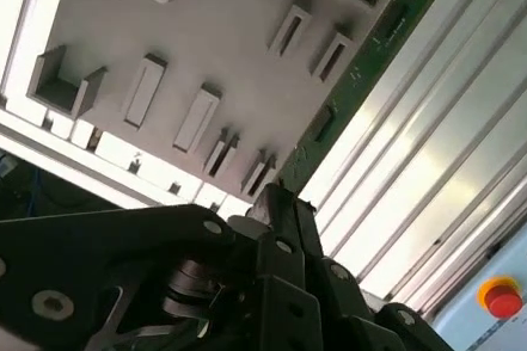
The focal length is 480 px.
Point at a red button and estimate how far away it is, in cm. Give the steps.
Location: (502, 300)
Opposite edges: (490, 289), (515, 314)
Apparent span = sqrt((515 - 490)^2 + (314 - 289)^2) = 35 px
True span ≈ 3.1 cm
Distance = focal length * true span / apparent span = 480 * 3.1 / 35 = 42.5 cm
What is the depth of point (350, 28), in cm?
34.4
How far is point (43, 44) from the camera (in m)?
0.365
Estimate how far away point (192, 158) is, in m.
0.401
